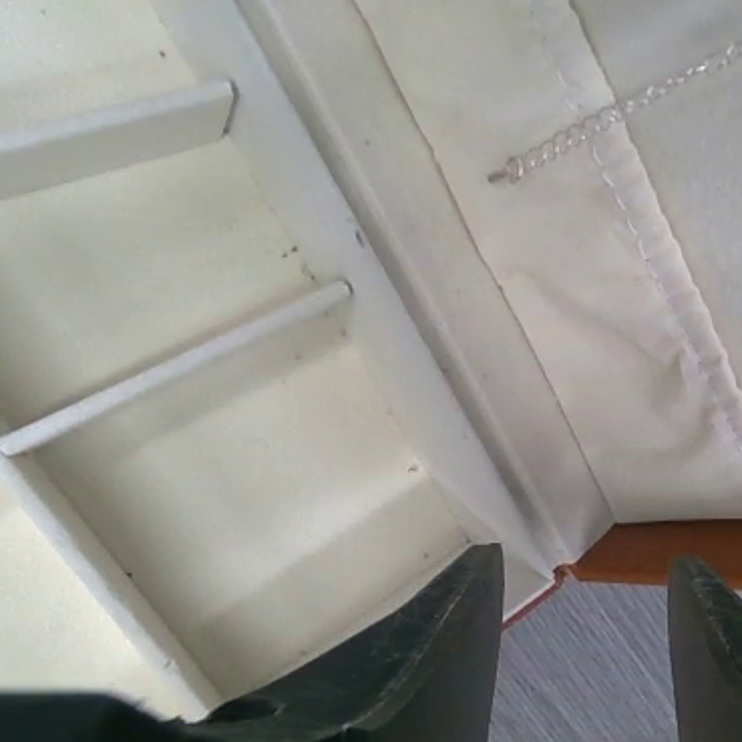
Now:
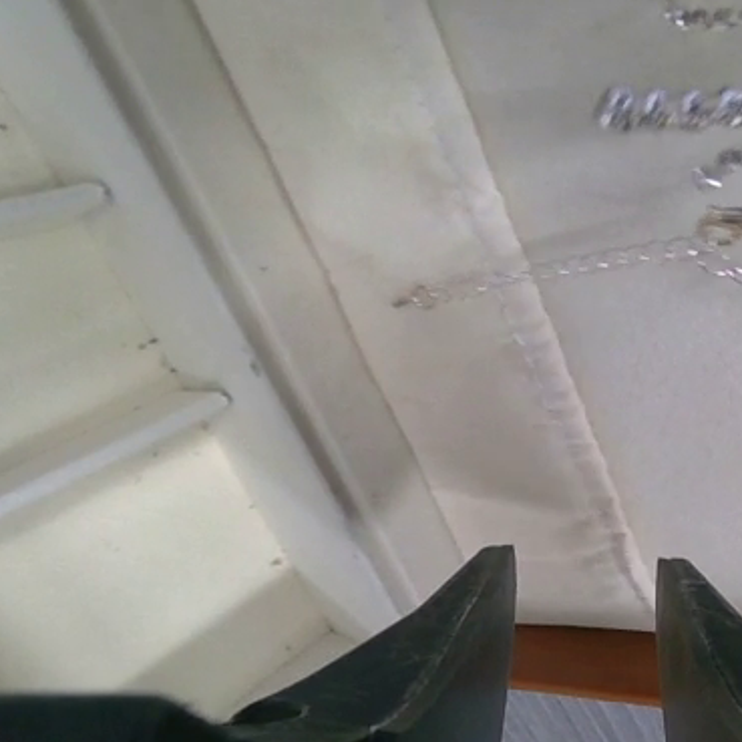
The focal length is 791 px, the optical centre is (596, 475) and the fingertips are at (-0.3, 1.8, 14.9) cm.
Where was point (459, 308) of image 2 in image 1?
[552, 160]
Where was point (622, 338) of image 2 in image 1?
[712, 160]
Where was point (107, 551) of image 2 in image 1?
[257, 446]
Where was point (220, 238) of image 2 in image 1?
[326, 116]
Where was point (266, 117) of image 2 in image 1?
out of view
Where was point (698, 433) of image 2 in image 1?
out of view
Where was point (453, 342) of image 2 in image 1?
[549, 197]
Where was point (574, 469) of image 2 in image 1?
[677, 326]
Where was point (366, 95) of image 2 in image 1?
out of view
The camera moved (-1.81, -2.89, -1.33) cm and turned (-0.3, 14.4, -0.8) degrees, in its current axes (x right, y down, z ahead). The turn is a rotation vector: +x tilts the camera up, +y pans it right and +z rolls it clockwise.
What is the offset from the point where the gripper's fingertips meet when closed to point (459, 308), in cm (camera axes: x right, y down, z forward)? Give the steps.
Same point in image 1: (552, 160)
Lens distortion: small
With the camera's turn undone = (552, 160) rotated by (0.3, -14.4, 0.8) degrees = (350, 138)
Disparity in y = 138 - 308 = -170 px
Pixels from centre = 138 - 475 = -337 px
Depth = (focal length × move down - pixels from centre × move ahead) / disparity = (791 × (-2.89) - (-337) × (-1.33)) / (-170) = (-2285.99 - 448.21) / (-170) = -2734.2 / (-170) = 16.1 cm
Right of the camera = (x - centre x) × depth / focal length = (459 - 596) × 16.1 / 791 = -2.8 cm
Down from the camera = (y - centre y) × depth / focal length = (308 - 475) × 16.1 / 791 = -3.4 cm
Offset = (right, down, depth) - fingertips = (-2.8, -3.4, 16.1) - (-0.3, 1.8, 14.9) = (-2.5, -5.2, 1.2) cm
Between the fingers? no
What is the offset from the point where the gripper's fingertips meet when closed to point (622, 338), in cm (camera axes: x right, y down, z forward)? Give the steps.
Same point in image 1: (712, 160)
Lens distortion: small
With the camera's turn undone = (712, 160) rotated by (0.3, -14.4, 0.8) degrees = (517, 157)
Disparity in y = 157 - 338 = -181 px
Pixels from centre = 157 - 475 = -318 px
Depth = (focal length × move down - pixels from centre × move ahead) / disparity = (791 × (-2.89) - (-318) × (-1.33)) / (-181) = (-2285.99 - 422.94) / (-181) = -2708.93 / (-181) = 15.0 cm
Right of the camera = (x - centre x) × depth / focal length = (622 - 596) × 15.0 / 791 = 0.5 cm
Down from the camera = (y - centre y) × depth / focal length = (338 - 475) × 15.0 / 791 = -2.6 cm
Offset = (right, down, depth) - fingertips = (0.5, -2.6, 15.0) - (-0.3, 1.8, 14.9) = (0.8, -4.4, 0.1) cm
Between the fingers? no
